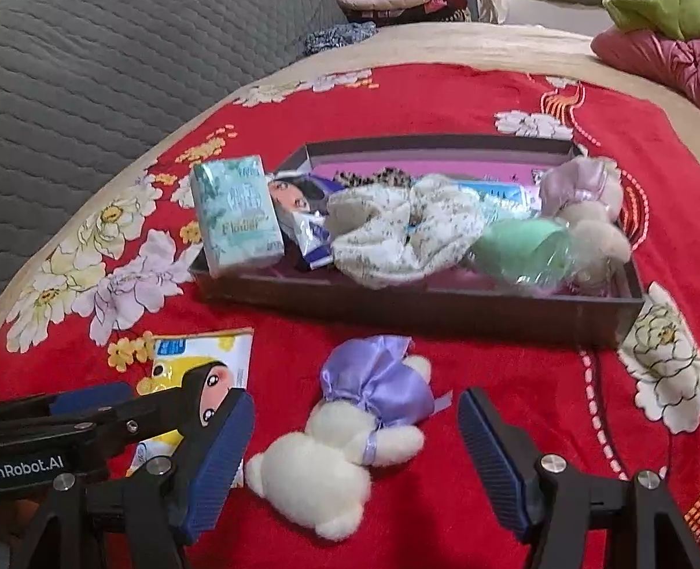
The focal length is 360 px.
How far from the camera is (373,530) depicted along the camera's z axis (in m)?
0.133

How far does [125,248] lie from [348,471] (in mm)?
371

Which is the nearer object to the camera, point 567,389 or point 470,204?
point 567,389

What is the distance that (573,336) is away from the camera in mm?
169

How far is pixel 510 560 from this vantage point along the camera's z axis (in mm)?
108

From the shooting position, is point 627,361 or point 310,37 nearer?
point 627,361

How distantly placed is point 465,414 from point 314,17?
161.8 centimetres

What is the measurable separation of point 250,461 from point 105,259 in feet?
1.109

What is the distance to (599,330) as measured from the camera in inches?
6.31

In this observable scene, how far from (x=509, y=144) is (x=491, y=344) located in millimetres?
235

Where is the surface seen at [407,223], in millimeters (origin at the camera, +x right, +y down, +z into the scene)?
(34, -36, 207)

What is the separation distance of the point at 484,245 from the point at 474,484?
0.118 metres

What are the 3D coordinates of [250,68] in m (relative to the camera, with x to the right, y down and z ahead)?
(-0.308, -0.666, 0.914)

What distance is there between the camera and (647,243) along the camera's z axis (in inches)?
8.30

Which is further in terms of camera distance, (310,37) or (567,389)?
(310,37)

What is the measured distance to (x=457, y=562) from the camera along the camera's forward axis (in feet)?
0.375

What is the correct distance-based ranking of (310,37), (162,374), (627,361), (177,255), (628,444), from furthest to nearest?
1. (310,37)
2. (177,255)
3. (162,374)
4. (627,361)
5. (628,444)

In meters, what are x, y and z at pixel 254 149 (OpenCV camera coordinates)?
(-0.135, -0.192, 0.464)

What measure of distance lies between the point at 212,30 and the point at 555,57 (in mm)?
943

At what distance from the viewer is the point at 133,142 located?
2.005 ft

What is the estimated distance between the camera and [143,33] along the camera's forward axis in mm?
571

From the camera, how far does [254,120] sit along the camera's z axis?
548 mm

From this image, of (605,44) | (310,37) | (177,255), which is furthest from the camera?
(310,37)
